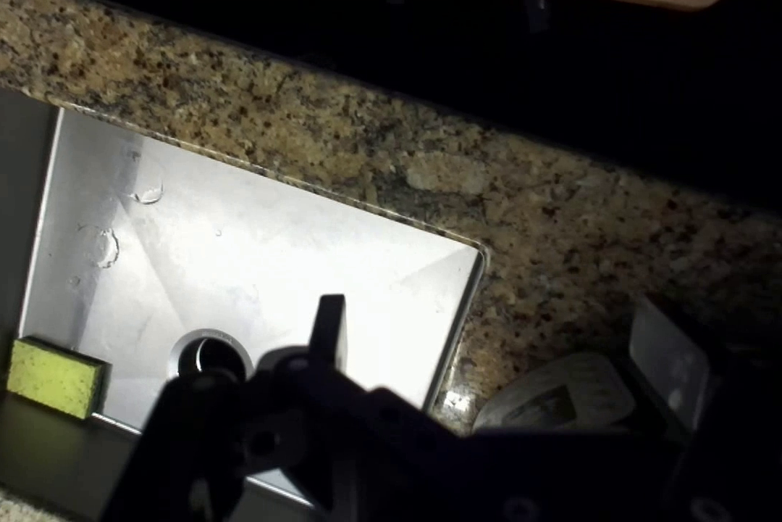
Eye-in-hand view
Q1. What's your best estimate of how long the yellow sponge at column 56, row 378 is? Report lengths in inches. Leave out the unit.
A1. 5.0

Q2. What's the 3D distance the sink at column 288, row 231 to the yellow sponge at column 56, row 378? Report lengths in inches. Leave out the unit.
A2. 14.2

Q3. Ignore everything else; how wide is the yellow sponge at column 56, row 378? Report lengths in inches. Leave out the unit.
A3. 3.1

